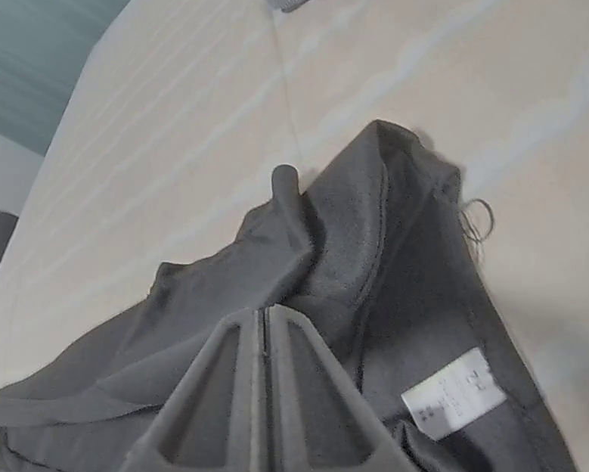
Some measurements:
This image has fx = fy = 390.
Ranking the spot at [88, 230] and the spot at [458, 6] by depth, the farther comes out as the spot at [88, 230].
Straight-line distance, the spot at [545, 3] to the spot at [418, 430]: 18.2 centimetres.
Of the spot at [128, 43] and the spot at [20, 124], the more remote from the camera is the spot at [20, 124].
Of the spot at [230, 278] and the spot at [545, 3], the one with the larger depth is the spot at [230, 278].
The vector from the spot at [20, 124] to the spot at [128, 43] has a length of 182.4 centimetres.
